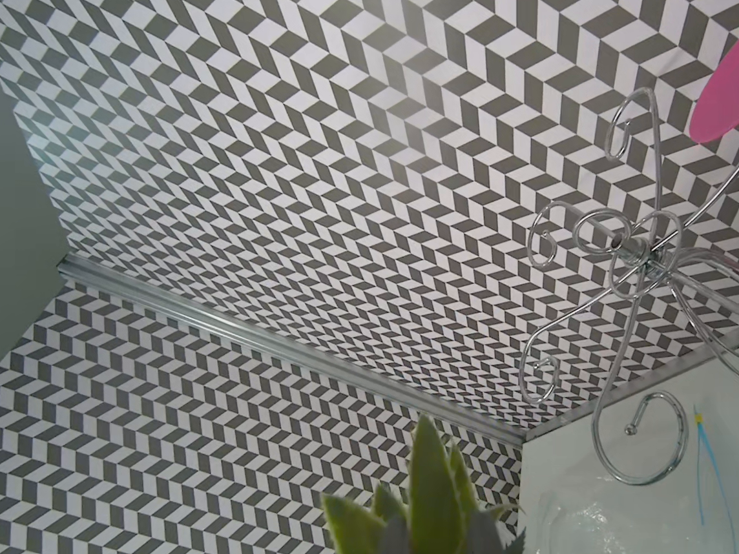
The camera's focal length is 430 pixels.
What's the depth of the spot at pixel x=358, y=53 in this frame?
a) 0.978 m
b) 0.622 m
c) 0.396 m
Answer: c
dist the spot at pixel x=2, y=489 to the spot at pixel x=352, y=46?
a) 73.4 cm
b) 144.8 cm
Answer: a
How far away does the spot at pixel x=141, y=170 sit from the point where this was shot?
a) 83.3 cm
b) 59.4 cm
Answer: b
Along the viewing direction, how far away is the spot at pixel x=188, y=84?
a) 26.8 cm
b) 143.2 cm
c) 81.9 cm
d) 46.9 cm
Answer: d
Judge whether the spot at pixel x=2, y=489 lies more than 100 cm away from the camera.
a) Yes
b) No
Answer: b
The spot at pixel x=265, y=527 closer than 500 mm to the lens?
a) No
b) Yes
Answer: a
